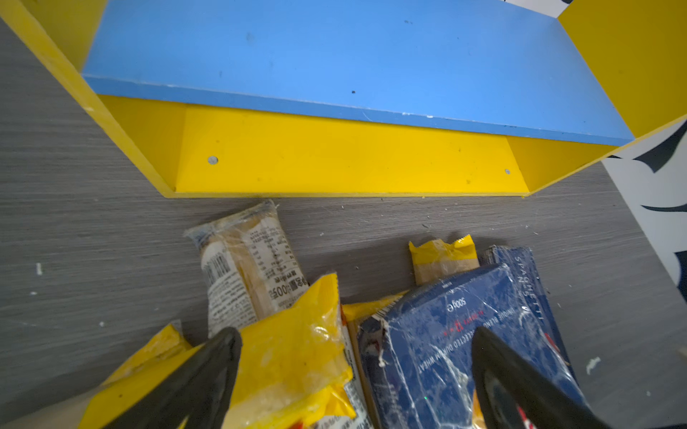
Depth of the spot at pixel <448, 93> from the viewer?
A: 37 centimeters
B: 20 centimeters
B
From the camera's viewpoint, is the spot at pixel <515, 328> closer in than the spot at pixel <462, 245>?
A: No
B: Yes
B
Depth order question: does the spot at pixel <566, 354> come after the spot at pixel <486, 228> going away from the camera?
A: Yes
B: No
B
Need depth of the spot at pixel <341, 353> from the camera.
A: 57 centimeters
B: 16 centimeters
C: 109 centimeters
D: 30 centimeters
B
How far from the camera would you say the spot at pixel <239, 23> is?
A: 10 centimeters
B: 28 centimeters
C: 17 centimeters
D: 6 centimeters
C
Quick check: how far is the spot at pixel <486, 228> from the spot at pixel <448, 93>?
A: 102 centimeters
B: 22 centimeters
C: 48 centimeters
B
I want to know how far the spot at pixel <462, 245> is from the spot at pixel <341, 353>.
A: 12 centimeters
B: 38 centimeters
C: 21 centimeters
C
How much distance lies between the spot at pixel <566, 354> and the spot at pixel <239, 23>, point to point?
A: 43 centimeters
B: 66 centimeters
A
